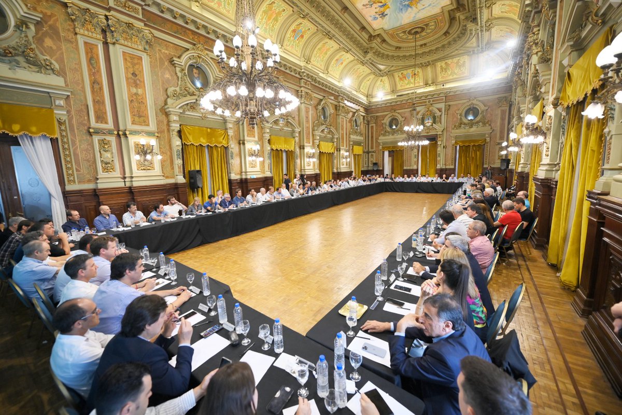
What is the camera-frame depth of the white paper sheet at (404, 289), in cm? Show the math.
Opposite edges: (392, 284), (420, 291)
Real size across the line of sight ≈ 28.2 cm
Apparent size = √((420 - 392)² + (291 - 284)²) = 29 px
Focal length ≈ 250 px
Distance = focal length × real size / apparent size = 250 × 28.2 / 29 = 243.1 cm
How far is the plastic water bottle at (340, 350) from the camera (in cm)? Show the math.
Opposite edges: (341, 331), (340, 363)
Real size across the line of sight ≈ 19.7 cm
Apparent size = √((341 - 340)² + (363 - 331)²) = 32 px
Distance = focal length × real size / apparent size = 250 × 19.7 / 32 = 153.9 cm
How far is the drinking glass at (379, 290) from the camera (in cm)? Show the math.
Opposite edges: (380, 279), (379, 300)
Real size across the line of sight ≈ 19.8 cm
Apparent size = √((380 - 379)² + (300 - 279)²) = 21 px
Distance = focal length × real size / apparent size = 250 × 19.8 / 21 = 235.7 cm
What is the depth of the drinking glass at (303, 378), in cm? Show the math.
Opposite edges: (302, 363), (302, 397)
Real size across the line of sight ≈ 18.4 cm
Apparent size = 397 - 363 = 34 px
Distance = focal length × real size / apparent size = 250 × 18.4 / 34 = 135.3 cm
